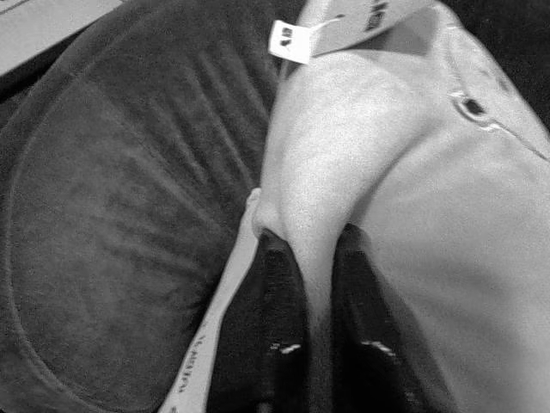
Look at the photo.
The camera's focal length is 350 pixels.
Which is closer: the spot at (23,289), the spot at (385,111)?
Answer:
the spot at (385,111)
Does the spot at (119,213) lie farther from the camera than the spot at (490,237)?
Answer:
yes
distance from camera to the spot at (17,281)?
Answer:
14.8 inches
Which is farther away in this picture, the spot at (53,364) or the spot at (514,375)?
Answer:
the spot at (53,364)
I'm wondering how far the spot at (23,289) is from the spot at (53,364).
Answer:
3.4 inches
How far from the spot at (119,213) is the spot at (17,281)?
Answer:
4.9 inches
